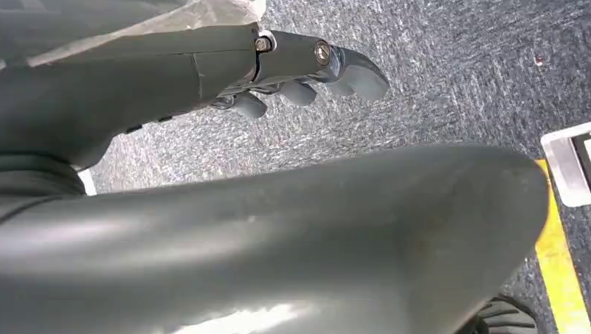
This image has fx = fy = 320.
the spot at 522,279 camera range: 52.7 centimeters
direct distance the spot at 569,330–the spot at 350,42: 63.1 centimeters
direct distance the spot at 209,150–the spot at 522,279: 81.1 centimeters
